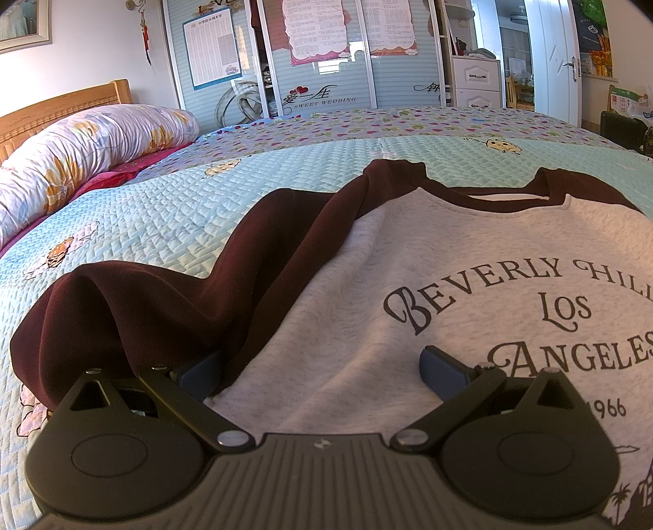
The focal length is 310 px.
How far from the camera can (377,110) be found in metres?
1.003

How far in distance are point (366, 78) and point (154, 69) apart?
1.424 metres

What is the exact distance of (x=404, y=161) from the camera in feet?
0.902

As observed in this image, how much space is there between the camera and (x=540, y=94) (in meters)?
1.834

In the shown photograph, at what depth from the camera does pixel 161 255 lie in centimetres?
28.0

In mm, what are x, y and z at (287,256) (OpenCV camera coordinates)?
(-18, -11, 172)

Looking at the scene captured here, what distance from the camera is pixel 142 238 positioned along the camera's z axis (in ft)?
1.097

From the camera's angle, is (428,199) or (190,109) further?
(190,109)

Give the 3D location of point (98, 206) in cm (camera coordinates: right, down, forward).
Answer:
(-52.5, -16.7, 57.4)

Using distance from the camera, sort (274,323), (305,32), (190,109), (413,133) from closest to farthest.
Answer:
(274,323), (413,133), (305,32), (190,109)

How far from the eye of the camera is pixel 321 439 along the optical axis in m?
0.061

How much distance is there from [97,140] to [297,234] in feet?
3.016

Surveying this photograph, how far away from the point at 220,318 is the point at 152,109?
126.5 centimetres

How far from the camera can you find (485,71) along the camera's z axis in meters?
1.439

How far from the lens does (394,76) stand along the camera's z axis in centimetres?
162.1

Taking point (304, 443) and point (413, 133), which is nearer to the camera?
point (304, 443)

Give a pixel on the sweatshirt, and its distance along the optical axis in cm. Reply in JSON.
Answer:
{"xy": [449, 294], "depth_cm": 15.8}

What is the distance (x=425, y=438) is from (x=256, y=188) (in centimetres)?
38.1

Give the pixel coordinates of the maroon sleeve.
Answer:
[172,294]

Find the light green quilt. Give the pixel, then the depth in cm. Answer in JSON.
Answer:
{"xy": [163, 212], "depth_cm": 39.8}
